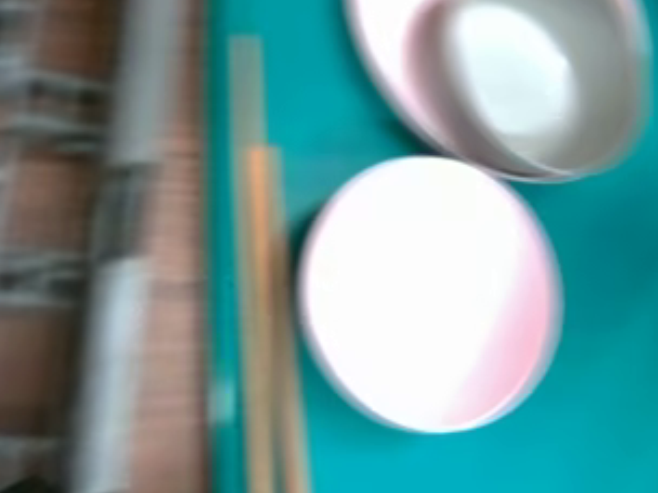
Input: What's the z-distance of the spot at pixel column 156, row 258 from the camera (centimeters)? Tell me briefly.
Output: 31.3 cm.
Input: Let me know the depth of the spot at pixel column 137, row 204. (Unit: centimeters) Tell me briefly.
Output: 21.6 cm or so.
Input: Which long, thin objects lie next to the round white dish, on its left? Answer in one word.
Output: Sticks
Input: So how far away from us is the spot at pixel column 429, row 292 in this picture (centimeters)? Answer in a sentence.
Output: The spot at pixel column 429, row 292 sits about 31.1 cm away.
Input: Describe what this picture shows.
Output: A blurry view from above of pale pinkish-white round dishes and long thin wooden sticks on a teal surface, with a blurred brownish area on the left.
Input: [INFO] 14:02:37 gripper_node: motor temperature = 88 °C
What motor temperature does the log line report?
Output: 88 °C
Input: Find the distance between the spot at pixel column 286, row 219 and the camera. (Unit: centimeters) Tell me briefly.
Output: 33.1 cm, roughly.
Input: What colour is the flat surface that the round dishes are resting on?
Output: Teal
